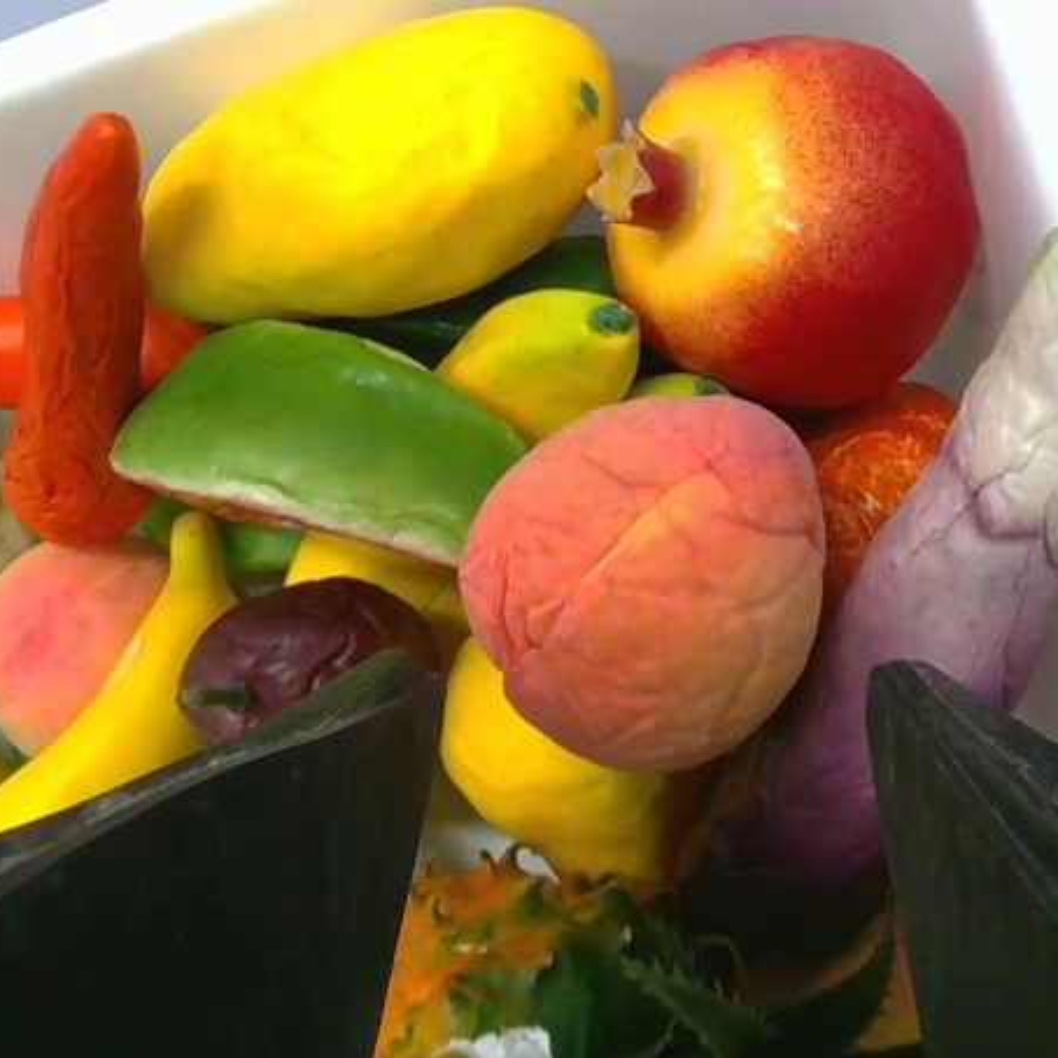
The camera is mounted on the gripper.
Q: Would you say the peach at pixel column 642, row 558 is wider than 3 centimeters?
A: yes
